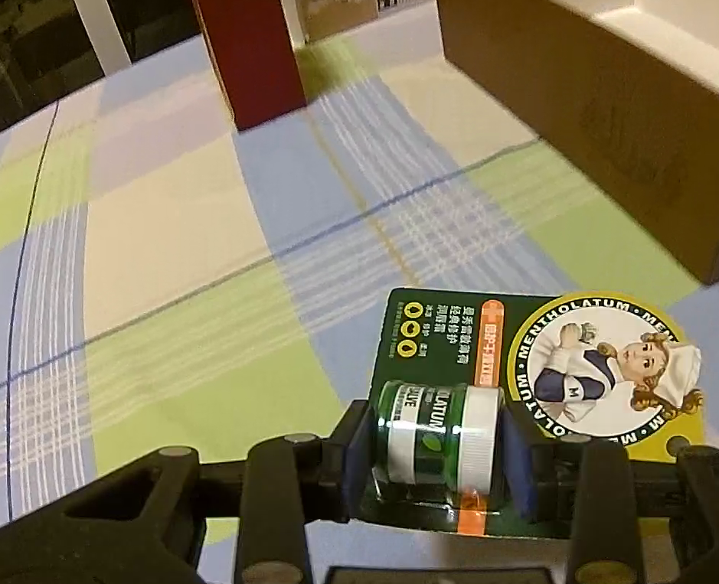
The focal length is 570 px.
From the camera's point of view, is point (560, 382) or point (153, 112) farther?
point (153, 112)

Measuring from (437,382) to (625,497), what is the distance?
0.111 m

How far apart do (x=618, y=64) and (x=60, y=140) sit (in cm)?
57.0

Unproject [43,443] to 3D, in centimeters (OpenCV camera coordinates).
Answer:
(-20.1, 9.4, 31.0)

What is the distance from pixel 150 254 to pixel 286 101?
0.596 feet

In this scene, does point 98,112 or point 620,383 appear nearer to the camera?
point 620,383

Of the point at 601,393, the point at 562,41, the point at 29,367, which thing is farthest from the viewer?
the point at 29,367

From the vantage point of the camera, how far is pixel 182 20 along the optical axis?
166.5 cm

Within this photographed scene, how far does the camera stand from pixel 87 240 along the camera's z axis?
43.3 centimetres

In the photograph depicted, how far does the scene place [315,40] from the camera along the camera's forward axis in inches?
22.63

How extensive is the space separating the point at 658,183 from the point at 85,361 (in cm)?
37.0

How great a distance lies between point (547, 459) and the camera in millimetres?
101

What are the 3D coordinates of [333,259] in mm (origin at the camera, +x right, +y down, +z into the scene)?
(-17, -20, 359)

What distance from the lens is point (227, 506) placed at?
0.325ft

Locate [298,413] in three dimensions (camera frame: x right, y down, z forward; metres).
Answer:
(-0.032, 0.063, 0.290)

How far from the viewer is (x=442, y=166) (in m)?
0.397

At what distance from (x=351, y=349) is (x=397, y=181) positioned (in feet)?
0.468

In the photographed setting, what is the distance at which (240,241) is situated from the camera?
15.35 inches

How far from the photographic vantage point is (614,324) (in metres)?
0.181

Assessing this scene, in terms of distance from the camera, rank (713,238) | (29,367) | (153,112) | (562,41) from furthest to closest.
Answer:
(153,112), (29,367), (562,41), (713,238)

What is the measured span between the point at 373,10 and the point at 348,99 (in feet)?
0.559

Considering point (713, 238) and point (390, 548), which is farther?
point (713, 238)

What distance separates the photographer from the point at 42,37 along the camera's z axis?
1.498m
